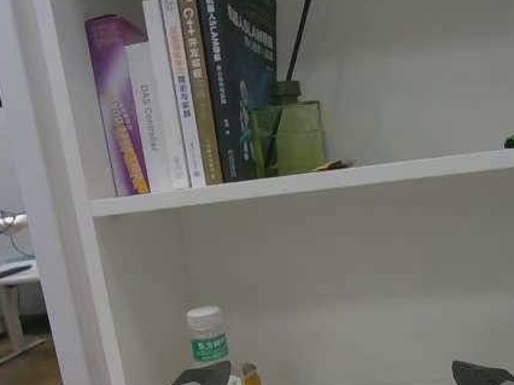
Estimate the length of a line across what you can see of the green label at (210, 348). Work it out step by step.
Physical size ≈ 3.7 cm
Opposite edges: (194, 352), (225, 346)
Size in pixels = √((225 − 194)² + (352 − 346)²) = 32 px
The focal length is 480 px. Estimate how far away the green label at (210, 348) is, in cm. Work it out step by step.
Depth = focal length × physical size ÷ size in pixels = 480 × 3.7 ÷ 32 = 55.5 cm
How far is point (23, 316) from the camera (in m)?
4.226
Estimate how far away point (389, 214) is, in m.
0.723
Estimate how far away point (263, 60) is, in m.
0.648
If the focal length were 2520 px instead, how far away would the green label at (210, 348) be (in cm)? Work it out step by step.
Depth = focal length × physical size ÷ size in pixels = 2520 × 3.7 ÷ 32 = 291.4 cm
